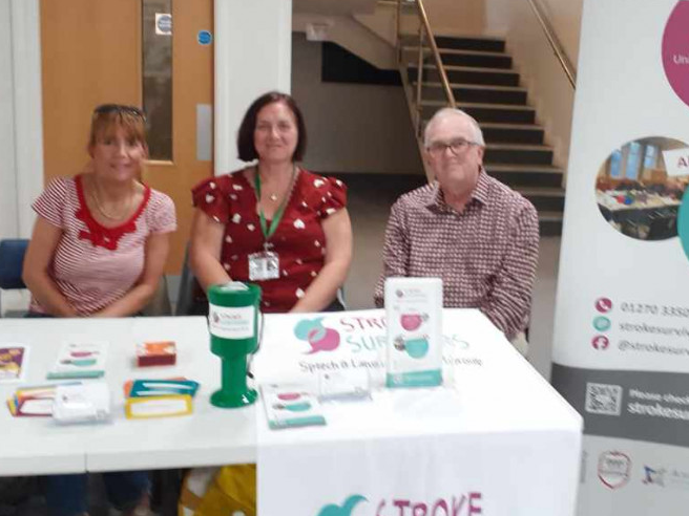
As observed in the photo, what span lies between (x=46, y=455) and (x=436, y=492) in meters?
0.67

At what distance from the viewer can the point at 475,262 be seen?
7.47 feet

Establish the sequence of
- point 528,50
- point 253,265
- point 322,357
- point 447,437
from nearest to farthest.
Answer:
point 447,437
point 322,357
point 253,265
point 528,50

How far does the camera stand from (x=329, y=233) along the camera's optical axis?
96.9 inches

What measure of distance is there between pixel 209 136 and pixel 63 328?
6.96 ft

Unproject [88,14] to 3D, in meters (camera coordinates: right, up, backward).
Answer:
(-1.21, 1.17, -3.67)

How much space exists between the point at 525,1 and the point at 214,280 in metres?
5.65

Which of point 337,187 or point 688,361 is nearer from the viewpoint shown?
point 688,361

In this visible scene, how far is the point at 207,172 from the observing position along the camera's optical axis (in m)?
3.92

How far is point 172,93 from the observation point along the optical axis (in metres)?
3.79

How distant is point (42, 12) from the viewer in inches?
143

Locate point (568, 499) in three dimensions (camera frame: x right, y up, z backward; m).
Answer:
(0.43, -0.46, -1.46)

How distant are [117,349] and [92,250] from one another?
728 mm

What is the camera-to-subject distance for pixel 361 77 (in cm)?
852

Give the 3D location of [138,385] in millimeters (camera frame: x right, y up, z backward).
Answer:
(-402, -248, -1553)

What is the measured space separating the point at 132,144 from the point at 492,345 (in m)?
1.25

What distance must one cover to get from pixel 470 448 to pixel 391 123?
7.56 meters

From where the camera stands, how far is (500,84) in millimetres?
7124

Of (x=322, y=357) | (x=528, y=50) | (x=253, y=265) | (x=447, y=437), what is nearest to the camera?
(x=447, y=437)

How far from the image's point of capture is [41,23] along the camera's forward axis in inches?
143

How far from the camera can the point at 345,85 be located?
8553 millimetres

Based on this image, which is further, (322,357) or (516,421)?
(322,357)

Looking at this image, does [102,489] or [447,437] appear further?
[102,489]
